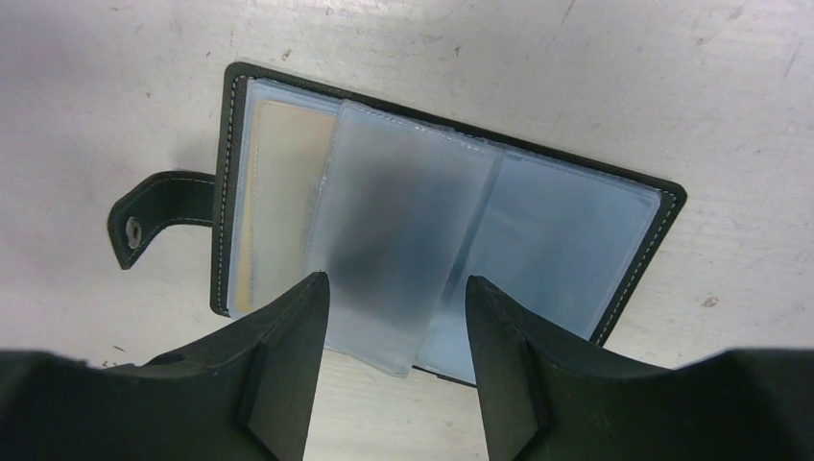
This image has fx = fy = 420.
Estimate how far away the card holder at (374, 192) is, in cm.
15.7
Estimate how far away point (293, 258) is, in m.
0.165
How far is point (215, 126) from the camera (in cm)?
14.6
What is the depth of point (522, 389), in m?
0.080
